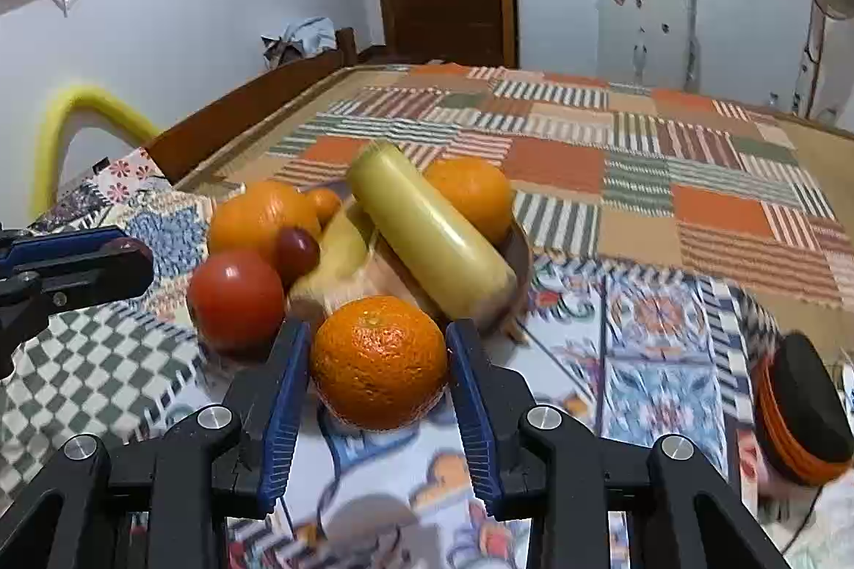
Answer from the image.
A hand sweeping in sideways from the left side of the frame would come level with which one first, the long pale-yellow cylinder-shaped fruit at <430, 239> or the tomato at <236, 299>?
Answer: the tomato
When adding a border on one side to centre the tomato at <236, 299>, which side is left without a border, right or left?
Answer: right
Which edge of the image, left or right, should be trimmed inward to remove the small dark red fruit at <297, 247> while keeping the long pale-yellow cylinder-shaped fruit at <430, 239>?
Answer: left
